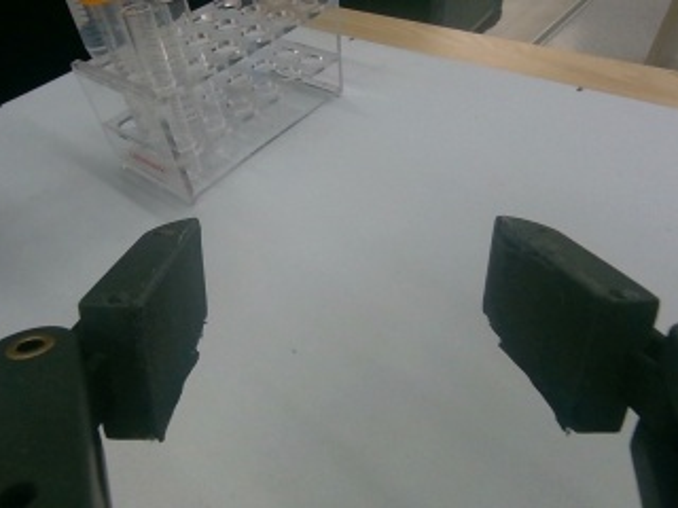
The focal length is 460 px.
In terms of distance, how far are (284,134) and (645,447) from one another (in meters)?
0.289

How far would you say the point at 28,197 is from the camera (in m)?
0.294

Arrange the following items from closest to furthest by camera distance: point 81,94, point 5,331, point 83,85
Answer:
point 5,331 → point 83,85 → point 81,94

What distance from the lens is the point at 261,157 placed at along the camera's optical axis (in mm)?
306

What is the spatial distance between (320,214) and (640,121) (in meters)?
0.218

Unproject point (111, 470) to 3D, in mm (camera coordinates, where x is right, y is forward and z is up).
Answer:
(-89, 174, -85)

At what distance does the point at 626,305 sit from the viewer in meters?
0.072

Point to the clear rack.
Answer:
[204, 94]

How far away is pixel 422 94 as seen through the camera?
34.9 centimetres

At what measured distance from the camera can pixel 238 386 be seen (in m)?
0.196

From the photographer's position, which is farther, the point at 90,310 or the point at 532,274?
the point at 532,274

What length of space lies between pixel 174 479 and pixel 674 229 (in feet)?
0.864

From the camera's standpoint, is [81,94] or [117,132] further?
[81,94]

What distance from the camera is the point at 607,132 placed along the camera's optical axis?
0.302 metres

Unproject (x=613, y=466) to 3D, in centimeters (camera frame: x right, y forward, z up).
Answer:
(9.7, 16.8, -7.6)

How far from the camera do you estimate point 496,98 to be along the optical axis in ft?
1.105

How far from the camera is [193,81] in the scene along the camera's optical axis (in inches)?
9.65
